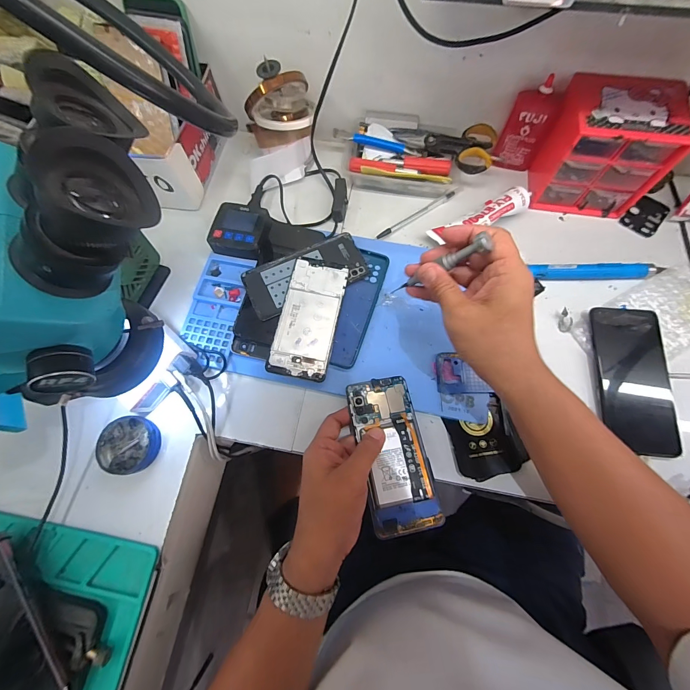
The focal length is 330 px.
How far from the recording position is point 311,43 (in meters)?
0.423

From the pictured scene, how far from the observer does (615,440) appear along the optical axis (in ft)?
0.907

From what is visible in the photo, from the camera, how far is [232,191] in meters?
0.503

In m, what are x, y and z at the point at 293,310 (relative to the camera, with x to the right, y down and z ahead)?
(-0.063, -0.043, 0.410)

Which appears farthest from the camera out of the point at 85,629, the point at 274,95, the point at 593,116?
the point at 274,95

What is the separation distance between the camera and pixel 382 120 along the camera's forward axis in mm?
493

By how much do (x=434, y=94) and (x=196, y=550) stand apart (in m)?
0.685

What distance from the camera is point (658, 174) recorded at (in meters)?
0.401

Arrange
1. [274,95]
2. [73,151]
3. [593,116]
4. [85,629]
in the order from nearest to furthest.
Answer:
[73,151] → [85,629] → [593,116] → [274,95]

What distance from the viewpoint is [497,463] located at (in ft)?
1.192

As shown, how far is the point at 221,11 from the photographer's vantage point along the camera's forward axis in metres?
0.424

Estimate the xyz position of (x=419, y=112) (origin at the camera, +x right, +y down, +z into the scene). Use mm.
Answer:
(107, -334, 478)

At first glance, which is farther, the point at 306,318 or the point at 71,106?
the point at 306,318

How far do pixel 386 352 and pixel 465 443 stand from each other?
0.446 ft

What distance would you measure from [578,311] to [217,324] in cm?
45.5

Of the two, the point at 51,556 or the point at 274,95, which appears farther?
the point at 274,95

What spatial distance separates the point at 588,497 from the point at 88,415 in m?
0.528

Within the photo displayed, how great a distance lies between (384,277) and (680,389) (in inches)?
14.31

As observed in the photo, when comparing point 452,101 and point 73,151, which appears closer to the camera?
point 73,151

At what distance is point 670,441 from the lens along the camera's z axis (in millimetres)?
368

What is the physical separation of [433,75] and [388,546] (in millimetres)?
694

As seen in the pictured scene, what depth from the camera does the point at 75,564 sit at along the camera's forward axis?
349 millimetres

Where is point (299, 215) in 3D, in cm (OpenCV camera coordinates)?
(-6.6, -18.7, 48.3)
